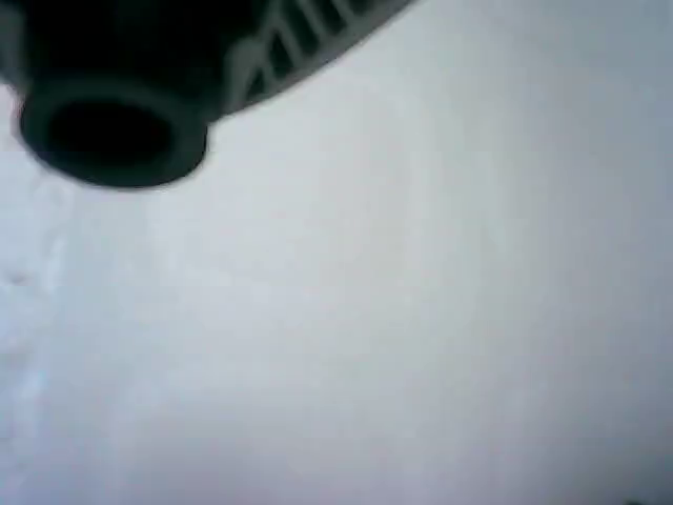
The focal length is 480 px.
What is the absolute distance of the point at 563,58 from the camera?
18.1 cm

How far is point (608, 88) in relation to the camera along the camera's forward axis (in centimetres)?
18.5

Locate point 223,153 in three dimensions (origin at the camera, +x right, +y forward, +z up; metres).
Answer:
(-0.045, 0.201, 0.039)

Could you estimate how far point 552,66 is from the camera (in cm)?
18.2

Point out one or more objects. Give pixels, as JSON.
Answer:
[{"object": "black sleeve", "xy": [110, 132]}]

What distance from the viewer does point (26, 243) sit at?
221 mm

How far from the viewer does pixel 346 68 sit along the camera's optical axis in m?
0.18

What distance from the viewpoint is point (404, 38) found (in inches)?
7.08

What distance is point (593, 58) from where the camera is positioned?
0.593 feet

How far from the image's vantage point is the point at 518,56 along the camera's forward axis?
0.593 ft
